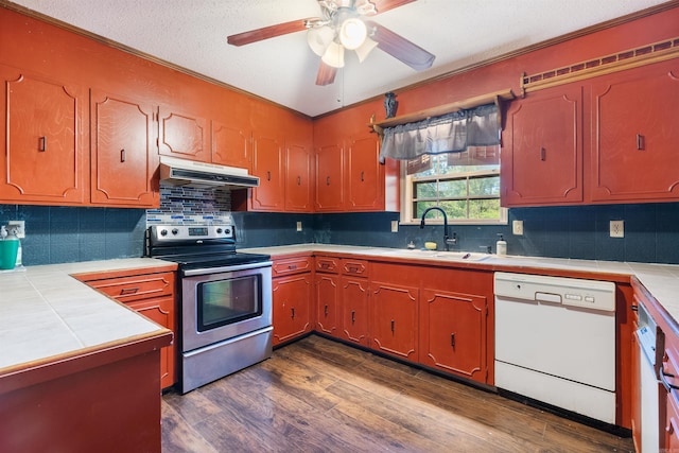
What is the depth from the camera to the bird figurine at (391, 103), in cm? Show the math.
Edge pixels: (389, 92), (392, 117)
Actual size parallel to the image plane ≈ 24.3 cm
Apparent size = sqrt((392 - 389)^2 + (117 - 92)^2) = 25 px
Focal length ≈ 320 px
Distance from the camera = focal length * actual size / apparent size = 320 * 24.3 / 25 = 311.0 cm
